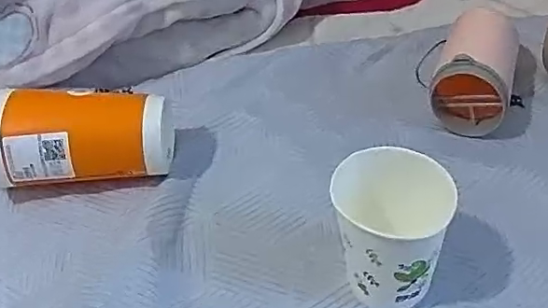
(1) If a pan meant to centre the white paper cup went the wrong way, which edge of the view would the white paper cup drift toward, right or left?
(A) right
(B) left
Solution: (A) right
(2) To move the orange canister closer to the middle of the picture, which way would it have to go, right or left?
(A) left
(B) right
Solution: (B) right
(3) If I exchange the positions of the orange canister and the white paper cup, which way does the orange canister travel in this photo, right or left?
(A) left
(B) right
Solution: (B) right
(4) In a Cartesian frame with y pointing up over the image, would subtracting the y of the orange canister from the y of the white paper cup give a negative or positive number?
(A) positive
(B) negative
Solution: (B) negative
